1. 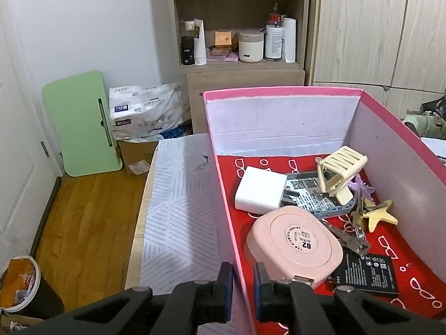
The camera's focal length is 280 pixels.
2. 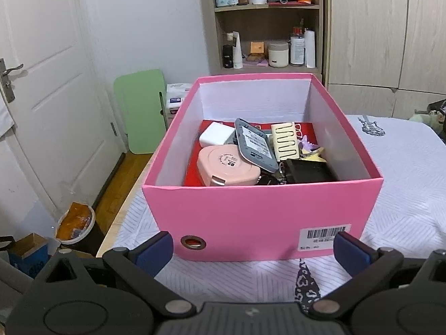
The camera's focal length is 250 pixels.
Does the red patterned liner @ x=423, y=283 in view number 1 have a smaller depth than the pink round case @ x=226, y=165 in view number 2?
yes

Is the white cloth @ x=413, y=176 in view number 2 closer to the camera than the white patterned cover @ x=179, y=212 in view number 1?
no

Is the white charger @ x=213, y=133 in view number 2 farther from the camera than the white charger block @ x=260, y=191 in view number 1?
yes

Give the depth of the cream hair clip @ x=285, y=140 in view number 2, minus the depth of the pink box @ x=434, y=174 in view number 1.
12.7 cm

